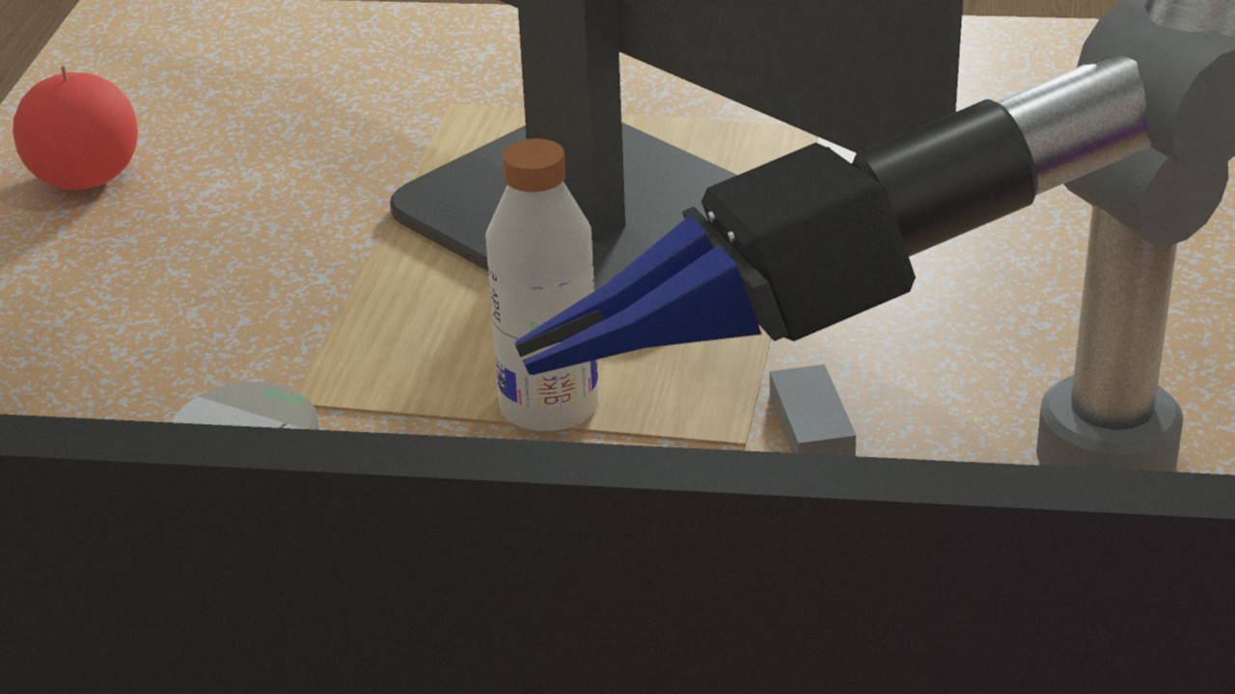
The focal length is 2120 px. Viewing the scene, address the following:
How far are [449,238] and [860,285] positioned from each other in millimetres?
478

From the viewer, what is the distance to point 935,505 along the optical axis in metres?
0.595

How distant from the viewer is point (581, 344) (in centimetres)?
81.4

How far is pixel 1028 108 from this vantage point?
832 millimetres

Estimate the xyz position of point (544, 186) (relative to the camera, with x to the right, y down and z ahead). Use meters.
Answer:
(-0.035, -0.078, 1.032)

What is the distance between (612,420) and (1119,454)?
259 millimetres

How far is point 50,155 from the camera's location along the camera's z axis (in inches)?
50.65

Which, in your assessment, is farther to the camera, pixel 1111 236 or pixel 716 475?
pixel 1111 236

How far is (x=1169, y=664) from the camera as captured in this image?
61.7 cm

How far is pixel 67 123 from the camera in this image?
1281 millimetres

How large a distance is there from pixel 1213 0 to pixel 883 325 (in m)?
0.375

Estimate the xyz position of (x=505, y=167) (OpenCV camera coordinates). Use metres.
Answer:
(-0.055, -0.088, 1.035)

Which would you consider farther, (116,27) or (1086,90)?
(116,27)

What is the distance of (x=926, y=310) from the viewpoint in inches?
46.64

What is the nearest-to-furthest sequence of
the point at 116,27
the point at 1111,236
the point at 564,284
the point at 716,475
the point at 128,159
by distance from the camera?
the point at 716,475
the point at 1111,236
the point at 564,284
the point at 128,159
the point at 116,27

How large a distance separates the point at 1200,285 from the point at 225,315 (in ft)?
1.808

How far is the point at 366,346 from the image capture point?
3.839 feet
